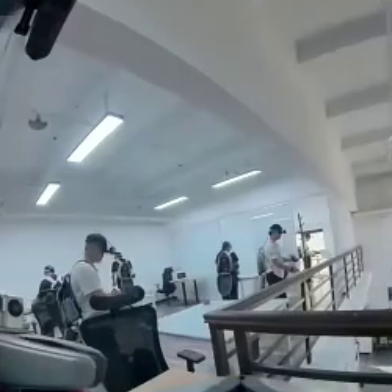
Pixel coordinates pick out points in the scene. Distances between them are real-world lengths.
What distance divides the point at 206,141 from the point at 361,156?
3738mm

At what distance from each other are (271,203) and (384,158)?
3303mm

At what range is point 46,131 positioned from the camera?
352.3 centimetres

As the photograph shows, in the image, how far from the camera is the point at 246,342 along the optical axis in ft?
2.645

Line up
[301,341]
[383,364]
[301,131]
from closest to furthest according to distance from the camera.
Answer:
[301,341], [301,131], [383,364]

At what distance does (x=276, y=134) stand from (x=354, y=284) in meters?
4.439

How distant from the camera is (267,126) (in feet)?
5.546

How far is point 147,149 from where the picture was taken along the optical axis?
4.695 m

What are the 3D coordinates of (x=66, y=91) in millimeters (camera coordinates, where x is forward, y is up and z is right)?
(2915, 1356, -1632)

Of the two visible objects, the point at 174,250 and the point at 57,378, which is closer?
the point at 57,378

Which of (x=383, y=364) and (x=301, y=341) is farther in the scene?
(x=383, y=364)

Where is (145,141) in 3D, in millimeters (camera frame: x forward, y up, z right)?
(4428, 986, -922)

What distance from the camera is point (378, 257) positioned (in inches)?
199.49

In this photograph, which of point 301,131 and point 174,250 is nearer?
point 301,131

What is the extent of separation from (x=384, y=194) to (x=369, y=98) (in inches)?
131.60

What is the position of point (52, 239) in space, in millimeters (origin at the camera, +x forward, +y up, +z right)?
(4763, -776, -3073)

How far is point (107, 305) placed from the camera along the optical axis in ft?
4.358

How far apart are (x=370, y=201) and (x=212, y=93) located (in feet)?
20.355

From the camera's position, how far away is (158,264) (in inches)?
224.80

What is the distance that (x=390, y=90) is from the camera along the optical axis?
300.8cm

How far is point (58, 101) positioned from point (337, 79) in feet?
12.587

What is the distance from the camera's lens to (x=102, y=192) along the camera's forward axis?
5625 mm

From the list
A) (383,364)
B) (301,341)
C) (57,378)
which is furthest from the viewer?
(383,364)
